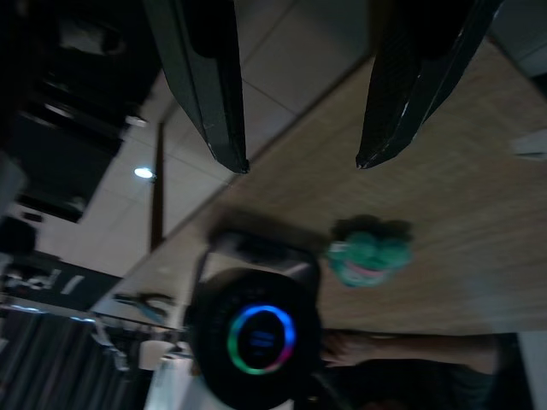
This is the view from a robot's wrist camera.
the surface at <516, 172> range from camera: 9.1 inches.
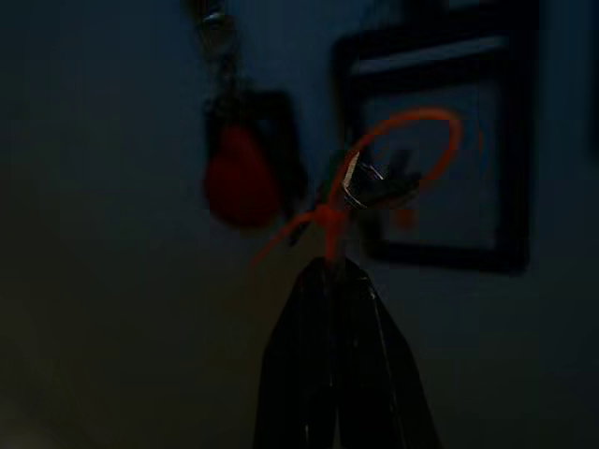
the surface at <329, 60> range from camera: 5.4 inches.
